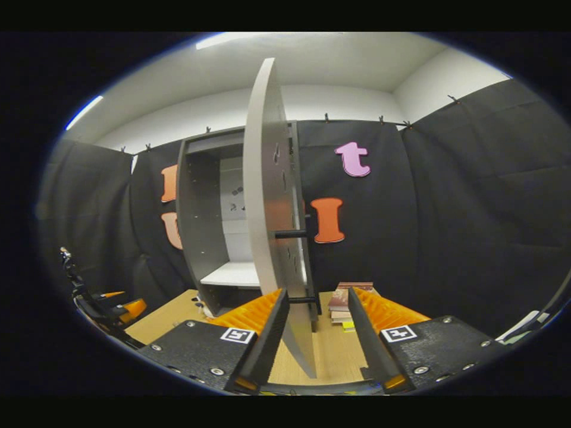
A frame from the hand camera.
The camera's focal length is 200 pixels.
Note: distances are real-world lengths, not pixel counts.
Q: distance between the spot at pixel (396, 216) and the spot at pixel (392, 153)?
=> ~49.3 centimetres
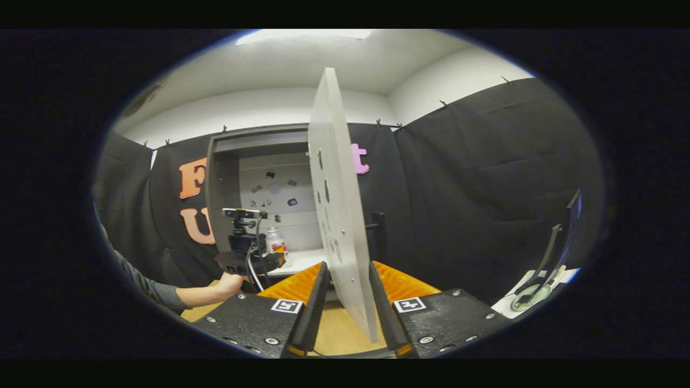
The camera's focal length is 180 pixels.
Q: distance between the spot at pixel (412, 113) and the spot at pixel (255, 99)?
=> ~188.8 centimetres
